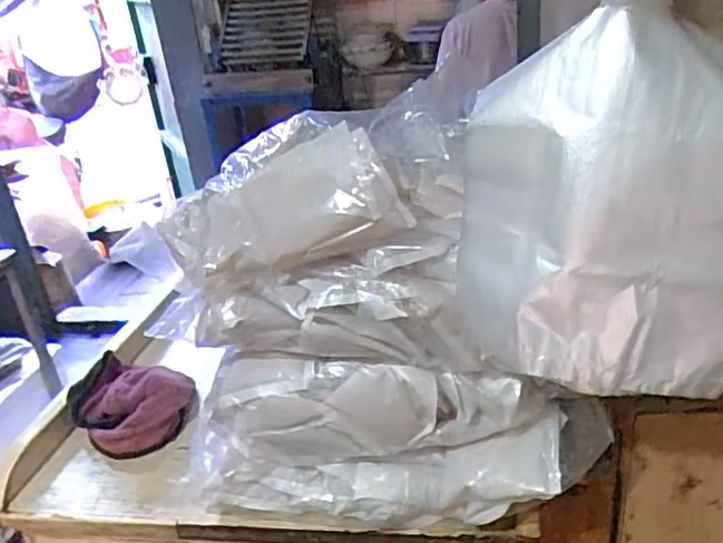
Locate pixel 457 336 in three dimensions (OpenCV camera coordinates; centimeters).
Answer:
(7.5, 5.0, 49.3)

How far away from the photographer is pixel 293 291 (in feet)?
1.735

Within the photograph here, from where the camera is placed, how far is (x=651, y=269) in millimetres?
361

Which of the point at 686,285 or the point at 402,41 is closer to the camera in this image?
the point at 686,285

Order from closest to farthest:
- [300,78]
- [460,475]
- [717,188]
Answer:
1. [717,188]
2. [460,475]
3. [300,78]

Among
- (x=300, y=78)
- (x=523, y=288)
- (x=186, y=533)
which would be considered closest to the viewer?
(x=523, y=288)

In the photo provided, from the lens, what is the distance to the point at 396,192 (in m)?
0.484

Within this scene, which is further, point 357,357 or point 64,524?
point 64,524

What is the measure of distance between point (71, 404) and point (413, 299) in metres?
0.460

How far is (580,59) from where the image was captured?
353 millimetres

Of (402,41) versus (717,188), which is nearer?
(717,188)

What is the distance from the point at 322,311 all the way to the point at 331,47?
187.4 centimetres

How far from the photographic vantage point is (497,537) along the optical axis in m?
0.529

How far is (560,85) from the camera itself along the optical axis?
1.182 feet

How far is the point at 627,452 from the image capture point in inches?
19.65

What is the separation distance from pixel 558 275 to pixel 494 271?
0.194ft

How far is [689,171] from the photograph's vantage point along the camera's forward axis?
0.342 m

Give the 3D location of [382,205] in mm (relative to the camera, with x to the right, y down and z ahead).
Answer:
(17, -50, 480)

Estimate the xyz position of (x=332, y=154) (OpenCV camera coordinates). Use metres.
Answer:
(-0.022, -0.092, 0.495)

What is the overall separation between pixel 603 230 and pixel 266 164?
281mm

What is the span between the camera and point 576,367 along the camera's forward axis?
385mm

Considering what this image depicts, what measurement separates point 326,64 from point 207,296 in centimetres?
175.6

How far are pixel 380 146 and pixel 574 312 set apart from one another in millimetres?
205
